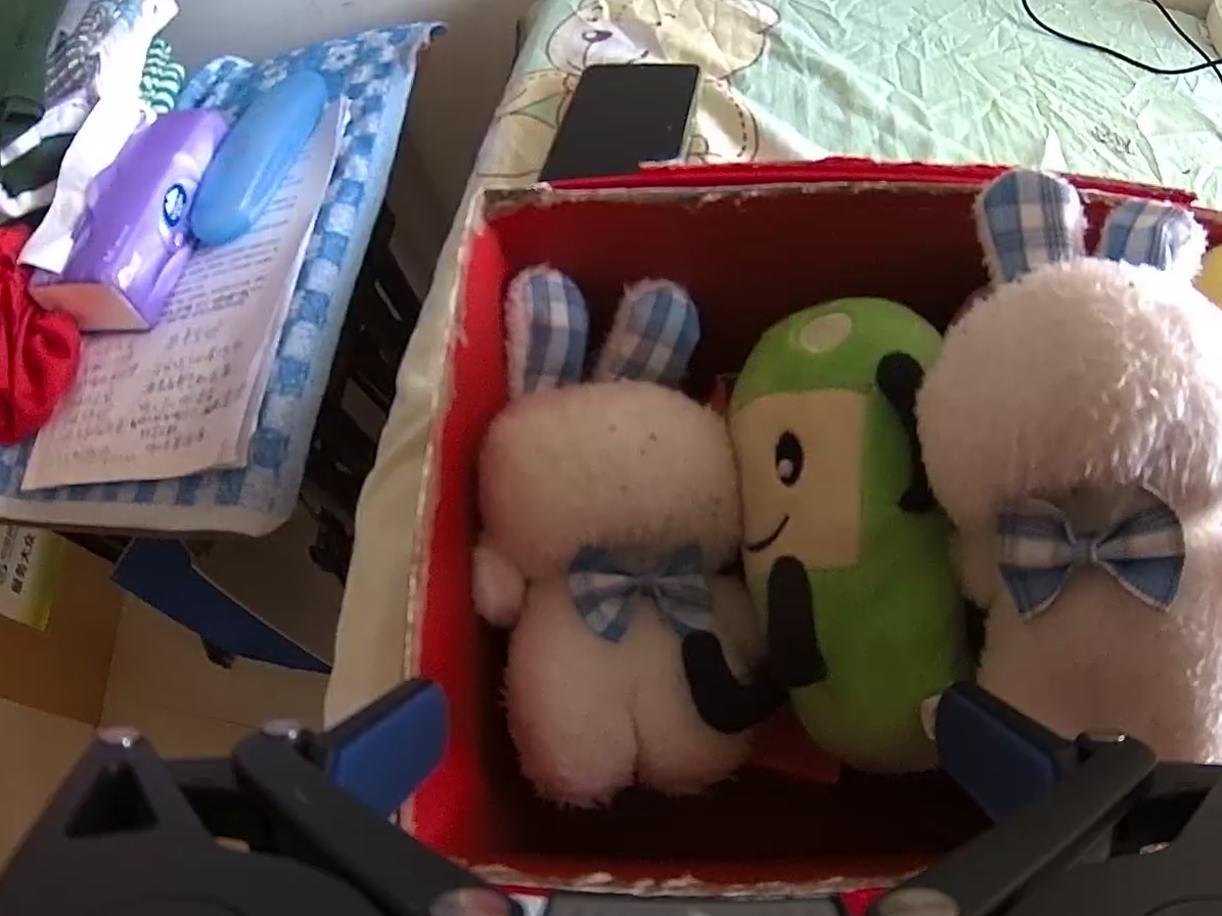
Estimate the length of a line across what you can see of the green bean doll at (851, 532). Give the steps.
Physical size ≈ 11.9 cm
Opposite edges: (814, 740), (894, 303)
Size in the image = √((894 - 814)² + (740 - 303)²) = 444 px
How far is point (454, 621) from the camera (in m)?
0.179
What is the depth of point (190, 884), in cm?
5.3
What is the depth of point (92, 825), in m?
0.063
